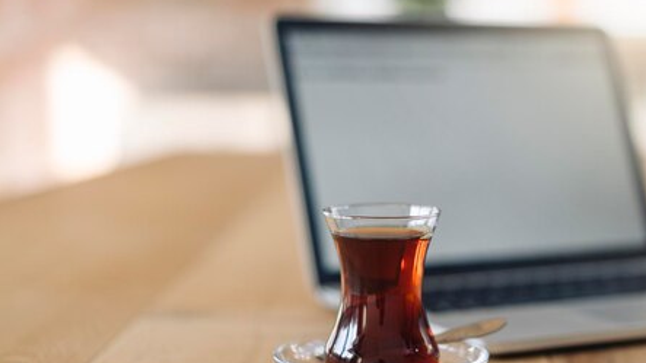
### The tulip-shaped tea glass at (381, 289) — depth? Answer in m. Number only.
0.833

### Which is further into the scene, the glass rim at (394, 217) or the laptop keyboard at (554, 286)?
laptop keyboard

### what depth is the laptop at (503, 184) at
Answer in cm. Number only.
119.2

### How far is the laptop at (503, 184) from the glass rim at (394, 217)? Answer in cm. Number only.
36.4

